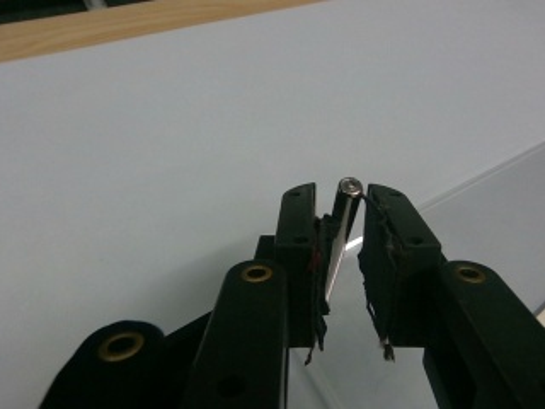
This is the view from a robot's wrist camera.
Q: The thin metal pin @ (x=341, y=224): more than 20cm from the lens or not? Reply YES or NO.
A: NO
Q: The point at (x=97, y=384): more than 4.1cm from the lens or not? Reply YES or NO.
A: YES
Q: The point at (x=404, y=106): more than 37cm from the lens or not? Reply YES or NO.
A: NO
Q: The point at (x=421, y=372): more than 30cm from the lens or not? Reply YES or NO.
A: NO
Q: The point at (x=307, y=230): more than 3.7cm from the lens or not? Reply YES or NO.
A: YES
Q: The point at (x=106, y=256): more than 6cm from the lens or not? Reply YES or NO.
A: YES
